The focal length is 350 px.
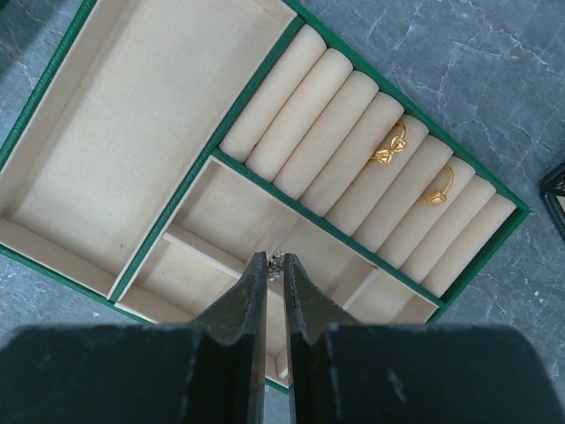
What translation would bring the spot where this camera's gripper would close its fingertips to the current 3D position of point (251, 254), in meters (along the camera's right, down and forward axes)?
(-0.013, 0.001, 0.028)

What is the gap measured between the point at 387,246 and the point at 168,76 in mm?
132

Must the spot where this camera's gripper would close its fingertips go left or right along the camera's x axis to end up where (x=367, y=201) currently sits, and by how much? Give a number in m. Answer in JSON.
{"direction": "right", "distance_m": 0.043}

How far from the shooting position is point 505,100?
181 mm

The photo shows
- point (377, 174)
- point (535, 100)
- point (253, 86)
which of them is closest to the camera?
point (253, 86)

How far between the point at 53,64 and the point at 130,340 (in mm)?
136

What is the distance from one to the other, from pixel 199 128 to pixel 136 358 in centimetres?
13.8

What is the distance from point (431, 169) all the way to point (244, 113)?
92 millimetres

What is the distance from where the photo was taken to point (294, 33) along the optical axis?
0.138m

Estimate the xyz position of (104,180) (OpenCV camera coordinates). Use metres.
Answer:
(-0.082, -0.015, 0.160)

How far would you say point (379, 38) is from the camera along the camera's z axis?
16.4 centimetres

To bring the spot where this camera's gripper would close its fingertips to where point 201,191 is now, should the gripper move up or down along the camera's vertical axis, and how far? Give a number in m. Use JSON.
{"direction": "up", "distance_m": 0.031}

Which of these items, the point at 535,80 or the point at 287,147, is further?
the point at 535,80

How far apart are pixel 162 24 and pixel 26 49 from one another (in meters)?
0.059

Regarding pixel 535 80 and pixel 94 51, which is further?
pixel 535 80

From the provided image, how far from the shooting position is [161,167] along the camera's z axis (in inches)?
6.37

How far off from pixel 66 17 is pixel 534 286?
29.3 cm

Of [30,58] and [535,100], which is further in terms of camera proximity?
[535,100]

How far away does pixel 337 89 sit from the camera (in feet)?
0.492

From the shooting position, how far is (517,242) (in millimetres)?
207

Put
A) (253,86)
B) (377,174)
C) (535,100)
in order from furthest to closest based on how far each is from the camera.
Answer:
(535,100) → (377,174) → (253,86)

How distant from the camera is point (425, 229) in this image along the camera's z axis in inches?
6.84

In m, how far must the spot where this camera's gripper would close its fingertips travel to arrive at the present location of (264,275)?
0.029

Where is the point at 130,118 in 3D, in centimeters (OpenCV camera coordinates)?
(-6.8, -4.2, 15.4)

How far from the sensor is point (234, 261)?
0.571 ft

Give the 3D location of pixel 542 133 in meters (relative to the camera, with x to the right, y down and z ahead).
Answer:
(0.145, -0.044, 0.189)

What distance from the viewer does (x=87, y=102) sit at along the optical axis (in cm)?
15.0
